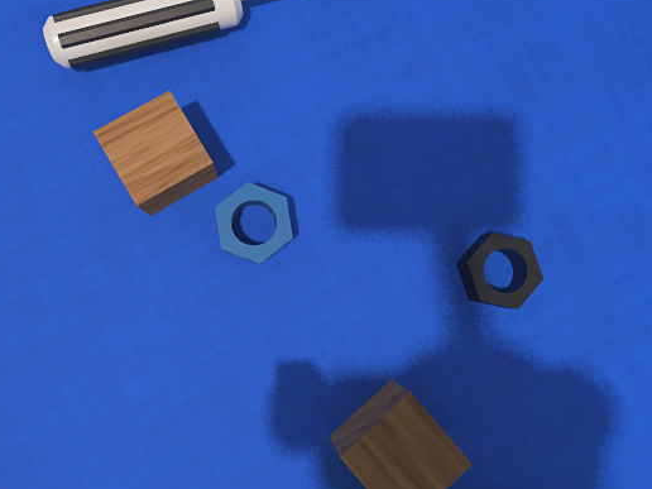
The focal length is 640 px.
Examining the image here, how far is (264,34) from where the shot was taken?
0.25 m

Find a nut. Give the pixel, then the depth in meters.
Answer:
(247, 200), 0.229 meters

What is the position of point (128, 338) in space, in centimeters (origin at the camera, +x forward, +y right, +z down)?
(23.5, -7.2, 3.4)

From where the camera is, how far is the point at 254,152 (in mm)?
245

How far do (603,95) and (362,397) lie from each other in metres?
0.15

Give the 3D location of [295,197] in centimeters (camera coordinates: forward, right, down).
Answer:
(24.5, -1.2, -1.8)

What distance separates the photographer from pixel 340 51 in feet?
0.82

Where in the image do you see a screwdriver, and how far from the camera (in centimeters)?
[158,17], 22.5 centimeters

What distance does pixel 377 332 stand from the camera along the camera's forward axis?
245 mm

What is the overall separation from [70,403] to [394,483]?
11.7cm

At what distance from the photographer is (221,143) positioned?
243 mm

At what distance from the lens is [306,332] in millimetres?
242

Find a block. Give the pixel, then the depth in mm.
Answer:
(399,452), 211 mm

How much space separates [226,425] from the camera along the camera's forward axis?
0.24m

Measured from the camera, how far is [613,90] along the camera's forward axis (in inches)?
10.32
